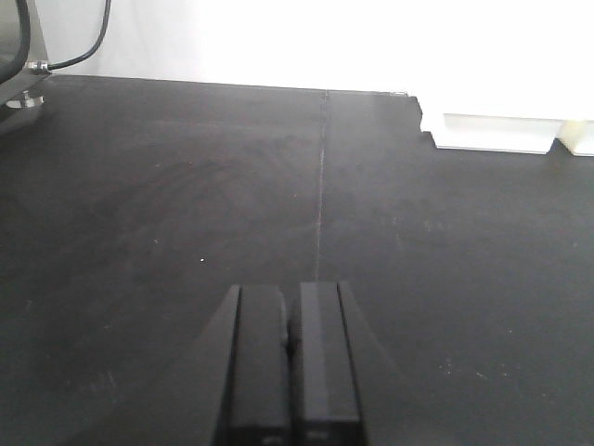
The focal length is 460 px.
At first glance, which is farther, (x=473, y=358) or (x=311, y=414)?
(x=473, y=358)

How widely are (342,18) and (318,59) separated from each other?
7.0 cm

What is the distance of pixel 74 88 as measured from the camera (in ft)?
2.304

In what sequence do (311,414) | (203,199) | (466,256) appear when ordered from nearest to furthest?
1. (311,414)
2. (466,256)
3. (203,199)

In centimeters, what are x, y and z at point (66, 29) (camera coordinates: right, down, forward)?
(-35.0, -27.5, 72.9)

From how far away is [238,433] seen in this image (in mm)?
72

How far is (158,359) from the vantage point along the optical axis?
0.937ft

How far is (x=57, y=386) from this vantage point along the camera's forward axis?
0.267m

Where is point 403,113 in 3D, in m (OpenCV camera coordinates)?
(0.164, -0.126, 0.648)

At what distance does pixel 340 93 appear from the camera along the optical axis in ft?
2.364

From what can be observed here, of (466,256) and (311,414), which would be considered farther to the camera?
(466,256)

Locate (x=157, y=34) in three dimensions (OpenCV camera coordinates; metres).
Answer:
(-0.205, -0.266, 0.726)

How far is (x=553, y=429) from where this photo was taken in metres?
0.254

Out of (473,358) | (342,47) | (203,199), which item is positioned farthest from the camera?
(342,47)

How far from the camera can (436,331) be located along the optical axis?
0.312 m

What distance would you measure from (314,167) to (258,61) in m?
0.301

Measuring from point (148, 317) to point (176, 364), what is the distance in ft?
0.814

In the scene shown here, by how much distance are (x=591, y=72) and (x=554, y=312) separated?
51.8cm

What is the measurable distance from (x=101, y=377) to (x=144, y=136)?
0.358 meters

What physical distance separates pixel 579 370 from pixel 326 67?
1.835ft

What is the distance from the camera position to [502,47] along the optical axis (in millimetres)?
677

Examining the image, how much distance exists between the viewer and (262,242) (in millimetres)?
391

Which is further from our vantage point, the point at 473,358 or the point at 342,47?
the point at 342,47
